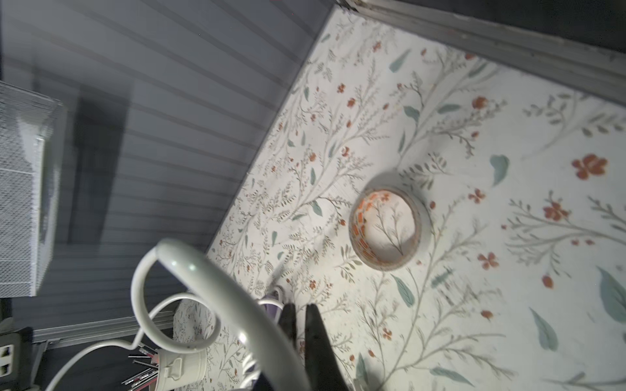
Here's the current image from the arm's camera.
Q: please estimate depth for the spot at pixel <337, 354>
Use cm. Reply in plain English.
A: From the lens, the spot at pixel <337, 354> is about 29.5 cm away.
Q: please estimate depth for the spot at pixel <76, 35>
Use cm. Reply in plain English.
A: From the lens, the spot at pixel <76, 35> is about 33.7 cm away.
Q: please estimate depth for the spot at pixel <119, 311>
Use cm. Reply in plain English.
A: From the lens, the spot at pixel <119, 311> is about 80.0 cm away.
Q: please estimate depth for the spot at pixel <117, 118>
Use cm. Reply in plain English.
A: From the lens, the spot at pixel <117, 118> is about 42.7 cm away.
